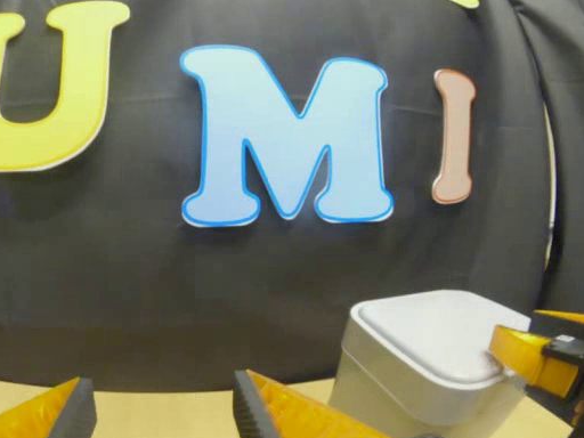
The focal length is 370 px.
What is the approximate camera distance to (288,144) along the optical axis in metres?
0.597

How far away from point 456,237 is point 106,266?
73.6cm

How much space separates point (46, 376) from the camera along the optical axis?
0.493m

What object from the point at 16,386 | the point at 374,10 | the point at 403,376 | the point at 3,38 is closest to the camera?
the point at 403,376

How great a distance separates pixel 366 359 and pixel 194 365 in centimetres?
35.3

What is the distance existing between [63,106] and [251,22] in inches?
14.36

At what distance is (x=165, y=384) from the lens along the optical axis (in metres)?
0.582

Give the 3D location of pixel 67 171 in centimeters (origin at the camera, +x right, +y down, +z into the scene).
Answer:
(-33.3, -8.5, 47.0)

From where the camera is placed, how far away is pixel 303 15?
59.7 cm

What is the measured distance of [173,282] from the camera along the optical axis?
0.559 metres

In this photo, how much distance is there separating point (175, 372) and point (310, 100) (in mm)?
595

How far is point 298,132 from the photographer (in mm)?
603

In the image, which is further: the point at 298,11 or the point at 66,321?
the point at 298,11

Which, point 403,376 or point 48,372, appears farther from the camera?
point 48,372

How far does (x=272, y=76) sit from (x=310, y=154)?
6.34 inches

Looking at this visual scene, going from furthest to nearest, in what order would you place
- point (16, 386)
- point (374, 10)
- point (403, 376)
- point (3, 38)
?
point (374, 10) → point (16, 386) → point (3, 38) → point (403, 376)

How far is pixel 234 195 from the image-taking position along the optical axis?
0.572m

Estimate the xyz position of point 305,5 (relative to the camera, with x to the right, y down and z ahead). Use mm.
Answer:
(66, -455, 596)

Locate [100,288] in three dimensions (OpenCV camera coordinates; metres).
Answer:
(-0.298, 0.129, 0.513)

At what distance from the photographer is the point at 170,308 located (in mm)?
563

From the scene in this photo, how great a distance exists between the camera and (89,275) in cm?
50.3

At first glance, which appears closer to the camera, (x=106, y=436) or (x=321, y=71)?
(x=106, y=436)

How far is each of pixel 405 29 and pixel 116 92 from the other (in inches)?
25.06
